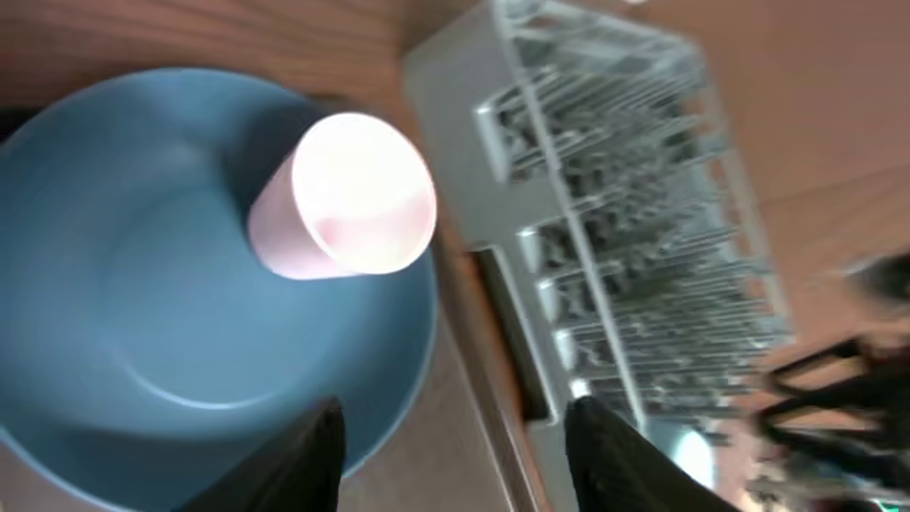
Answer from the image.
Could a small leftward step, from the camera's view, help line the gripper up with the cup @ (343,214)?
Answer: yes
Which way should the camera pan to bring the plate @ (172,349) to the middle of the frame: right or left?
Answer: left
